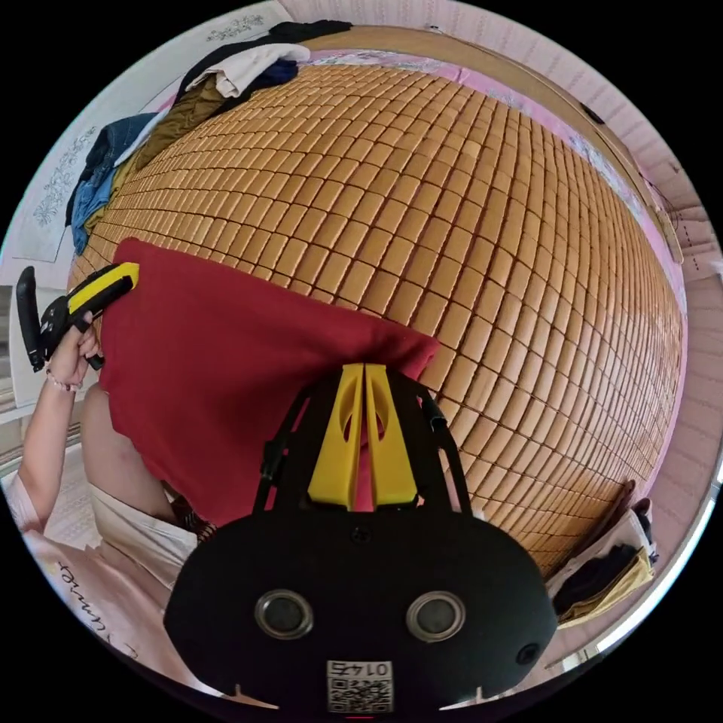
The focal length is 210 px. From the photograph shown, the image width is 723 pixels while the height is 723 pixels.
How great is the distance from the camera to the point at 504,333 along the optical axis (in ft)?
0.546

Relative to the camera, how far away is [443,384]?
17.3 centimetres

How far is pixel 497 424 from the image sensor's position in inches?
6.77

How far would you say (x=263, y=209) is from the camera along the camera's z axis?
6.75 inches

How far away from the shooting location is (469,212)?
0.160 m

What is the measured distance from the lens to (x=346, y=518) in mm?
48

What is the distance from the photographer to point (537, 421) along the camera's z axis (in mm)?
169

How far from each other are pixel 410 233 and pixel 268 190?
16.3 centimetres

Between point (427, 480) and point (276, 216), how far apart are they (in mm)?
246

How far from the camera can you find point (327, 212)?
17.1 centimetres

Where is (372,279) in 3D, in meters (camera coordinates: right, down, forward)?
(0.008, -0.076, 0.172)

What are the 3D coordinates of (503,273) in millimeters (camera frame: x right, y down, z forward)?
(133, -89, 162)

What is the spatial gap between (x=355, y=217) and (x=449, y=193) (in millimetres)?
101

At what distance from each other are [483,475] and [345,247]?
257 millimetres

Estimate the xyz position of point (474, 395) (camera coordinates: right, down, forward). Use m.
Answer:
(0.100, 0.024, 0.171)

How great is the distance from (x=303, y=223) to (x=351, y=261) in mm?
65

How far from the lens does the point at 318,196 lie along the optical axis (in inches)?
6.61
